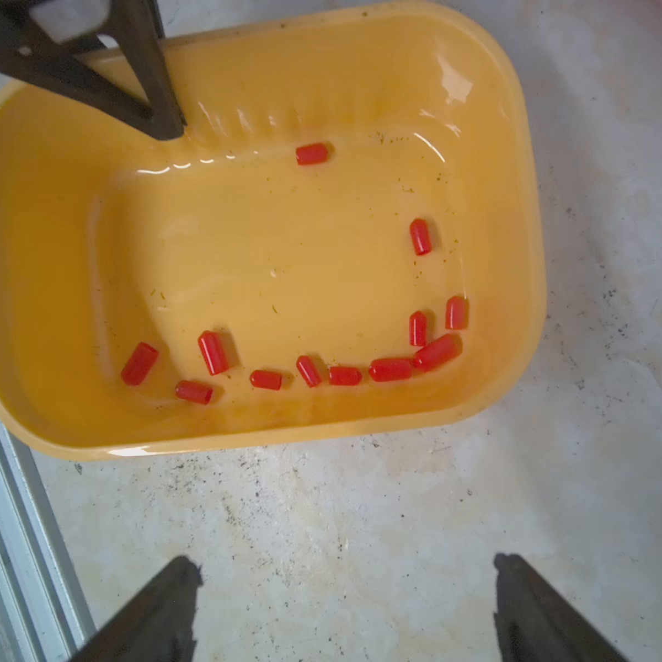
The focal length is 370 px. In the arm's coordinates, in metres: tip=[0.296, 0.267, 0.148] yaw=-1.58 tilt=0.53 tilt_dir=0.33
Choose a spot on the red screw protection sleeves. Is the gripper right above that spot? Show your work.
Red screw protection sleeves: pixel (391, 370)
Going straight down, the gripper lands at: (393, 442)
Offset right in the image ≈ 0.001 m
Offset up in the image ≈ 0.042 m
Image right, in the arm's axes = (cos(yaw), sin(yaw)) = (cos(-1.58), sin(-1.58)) = (-0.009, -1.000)
Image up, in the arm's axes = (-sin(yaw), cos(yaw)) = (1.000, -0.009)
Move = offset right × image right + offset up × image up = 0.001 × (-0.009, -1.000) + 0.042 × (1.000, -0.009) = (0.042, -0.001) m
Target = tip + move = (0.296, 0.267) + (0.042, -0.001) = (0.338, 0.266) m
Distance to move = √(0.042² + (-0.001)²) = 0.042 m
Lined up (within 0.02 m)? 0.042 ≥ 0.02, so no
